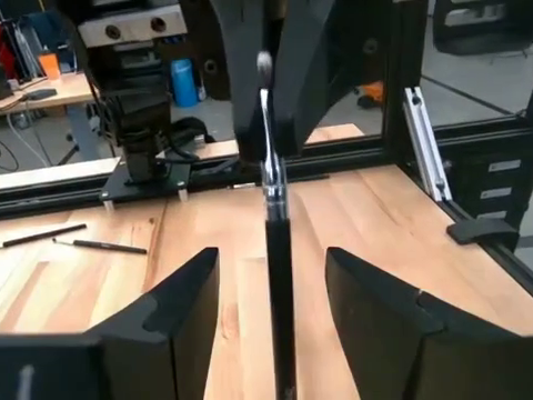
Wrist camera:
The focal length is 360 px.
Q: Looking at this frame, how far are the fingertips from the dark handle at (44, 235)?
A: It's 44.7cm.
